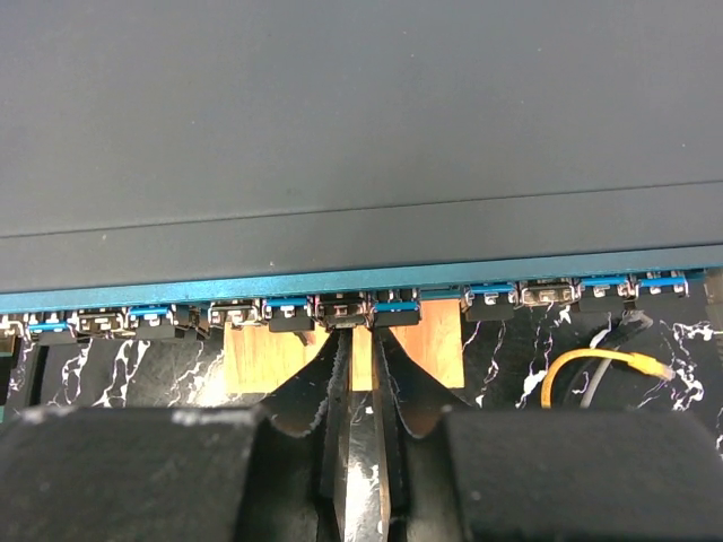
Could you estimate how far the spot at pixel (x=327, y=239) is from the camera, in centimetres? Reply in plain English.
The z-distance from the camera to the spot at pixel (x=327, y=239) is 11.3 centimetres.
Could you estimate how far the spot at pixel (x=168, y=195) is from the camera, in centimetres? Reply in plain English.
The z-distance from the camera to the spot at pixel (x=168, y=195) is 11.8 centimetres.
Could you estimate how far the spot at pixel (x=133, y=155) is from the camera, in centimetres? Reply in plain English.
The z-distance from the camera to the spot at pixel (x=133, y=155) is 12.1 centimetres.
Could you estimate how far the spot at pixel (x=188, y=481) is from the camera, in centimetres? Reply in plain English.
The z-distance from the camera to the spot at pixel (x=188, y=481) is 3.1 centimetres.
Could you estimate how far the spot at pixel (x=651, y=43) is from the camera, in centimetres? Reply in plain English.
The z-distance from the camera to the spot at pixel (x=651, y=43) is 11.7 centimetres.
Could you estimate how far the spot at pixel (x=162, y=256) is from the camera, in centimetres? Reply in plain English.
The z-distance from the camera to the spot at pixel (x=162, y=256) is 11.5 centimetres.
